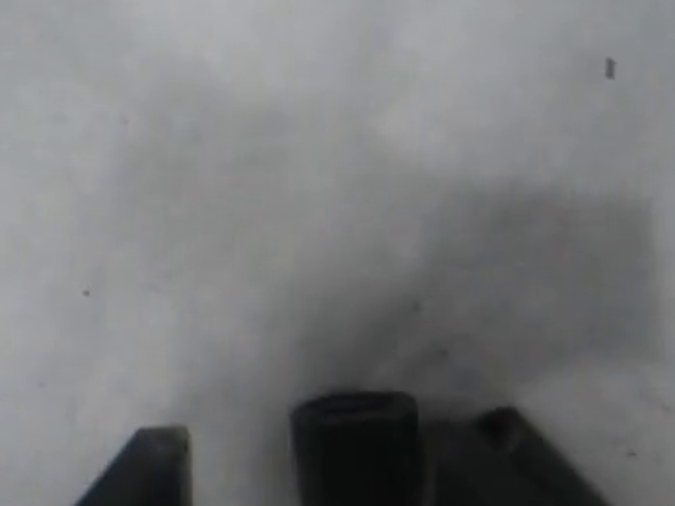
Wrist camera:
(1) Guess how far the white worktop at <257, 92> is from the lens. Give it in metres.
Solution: From where the picture was taken, the white worktop at <257, 92> is about 0.145 metres away.
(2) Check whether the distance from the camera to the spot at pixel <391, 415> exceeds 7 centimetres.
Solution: Yes.
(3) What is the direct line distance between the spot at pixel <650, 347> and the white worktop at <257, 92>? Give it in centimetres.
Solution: The spot at pixel <650, 347> and the white worktop at <257, 92> sit about 7.6 centimetres from each other.
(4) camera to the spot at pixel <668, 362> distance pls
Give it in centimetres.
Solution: Along the camera's viewing axis, the spot at pixel <668, 362> is 16.1 centimetres out.
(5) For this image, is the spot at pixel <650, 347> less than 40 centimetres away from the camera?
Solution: Yes.
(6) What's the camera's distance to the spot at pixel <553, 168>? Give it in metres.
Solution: Seen from the camera, the spot at pixel <553, 168> lies at a depth of 0.156 metres.
